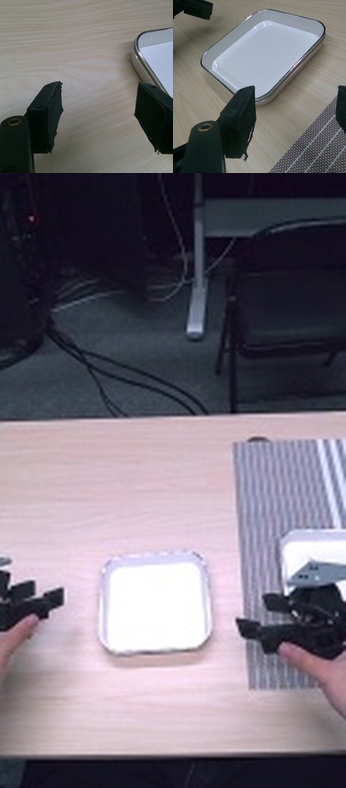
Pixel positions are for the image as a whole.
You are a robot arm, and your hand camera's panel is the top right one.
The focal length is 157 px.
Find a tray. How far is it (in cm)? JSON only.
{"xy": [269, 50], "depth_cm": 24.6}
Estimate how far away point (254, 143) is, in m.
0.171
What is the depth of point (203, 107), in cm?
21.8
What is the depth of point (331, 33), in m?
0.237
